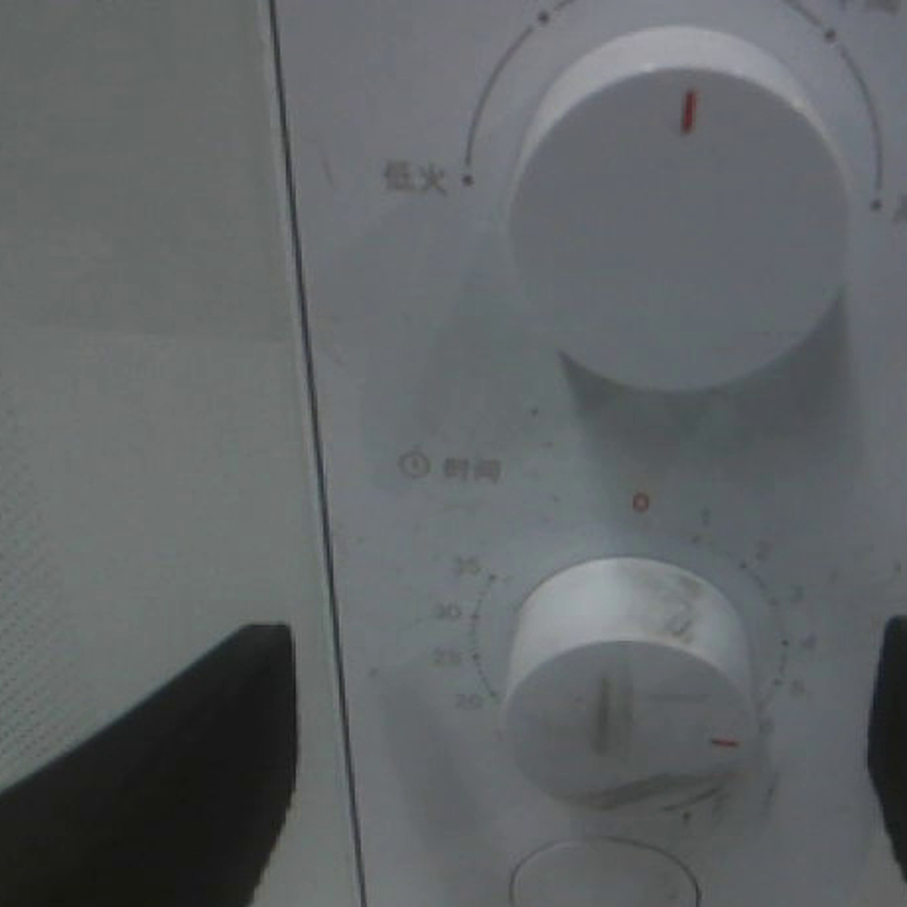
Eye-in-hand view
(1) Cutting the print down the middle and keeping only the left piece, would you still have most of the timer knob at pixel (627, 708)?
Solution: no
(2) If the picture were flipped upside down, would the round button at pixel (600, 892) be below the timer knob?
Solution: no
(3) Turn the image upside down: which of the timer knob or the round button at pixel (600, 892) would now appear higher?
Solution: the round button
